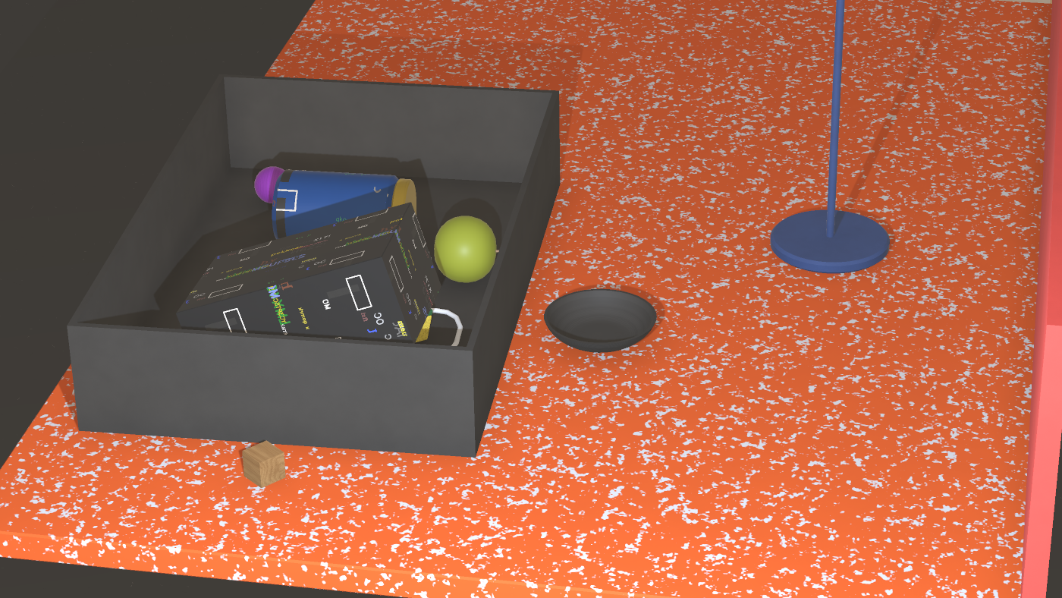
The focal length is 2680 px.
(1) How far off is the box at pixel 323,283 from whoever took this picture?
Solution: 8.5 feet.
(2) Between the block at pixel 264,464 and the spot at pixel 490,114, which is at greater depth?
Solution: The spot at pixel 490,114.
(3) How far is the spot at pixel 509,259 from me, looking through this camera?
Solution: 9.0 feet.
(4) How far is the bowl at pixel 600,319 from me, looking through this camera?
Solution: 9.3 feet.
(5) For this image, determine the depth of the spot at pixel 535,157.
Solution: 9.6 feet.
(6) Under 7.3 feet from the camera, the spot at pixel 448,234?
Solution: No.
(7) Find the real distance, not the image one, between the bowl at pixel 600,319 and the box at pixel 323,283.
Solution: 1.2 feet.
